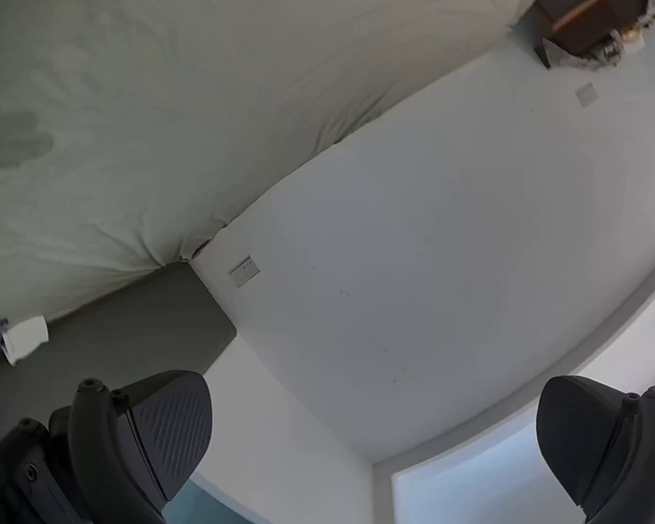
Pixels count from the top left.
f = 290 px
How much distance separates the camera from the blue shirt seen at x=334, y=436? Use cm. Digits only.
not in view
Tell me whether the bed seen at x=153, y=80 is closer to the camera than pixel x=577, y=350. (yes/no)
yes
